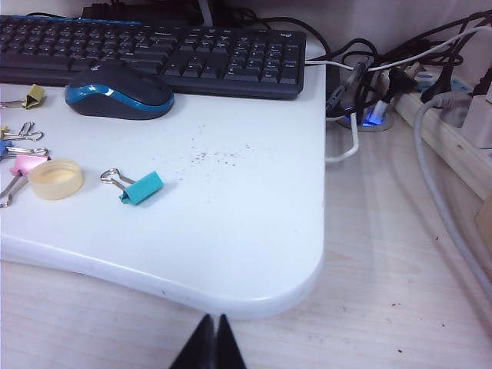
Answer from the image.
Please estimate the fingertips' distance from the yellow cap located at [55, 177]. 20.3 cm
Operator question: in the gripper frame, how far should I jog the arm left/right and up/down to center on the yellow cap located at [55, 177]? left: 13.1 cm, down: 4.4 cm
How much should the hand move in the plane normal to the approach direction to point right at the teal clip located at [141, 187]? left: 6.6 cm, down: 4.1 cm
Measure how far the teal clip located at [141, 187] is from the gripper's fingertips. 15.3 cm
